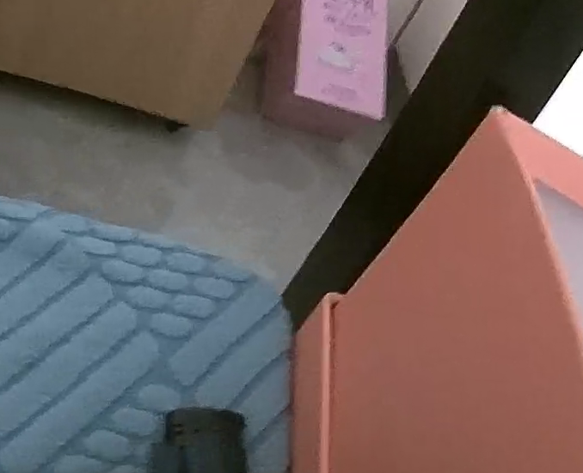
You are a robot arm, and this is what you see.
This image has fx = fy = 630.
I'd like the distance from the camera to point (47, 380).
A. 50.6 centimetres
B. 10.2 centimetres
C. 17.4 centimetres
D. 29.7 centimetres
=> C
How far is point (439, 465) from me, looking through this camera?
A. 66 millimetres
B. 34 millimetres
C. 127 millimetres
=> C
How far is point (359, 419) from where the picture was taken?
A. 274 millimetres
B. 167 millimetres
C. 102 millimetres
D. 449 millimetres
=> B
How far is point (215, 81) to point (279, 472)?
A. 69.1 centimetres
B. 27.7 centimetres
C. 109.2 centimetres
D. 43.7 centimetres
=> A
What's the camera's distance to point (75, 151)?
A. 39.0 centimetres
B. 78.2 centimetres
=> B
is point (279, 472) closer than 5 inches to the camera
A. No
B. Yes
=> A
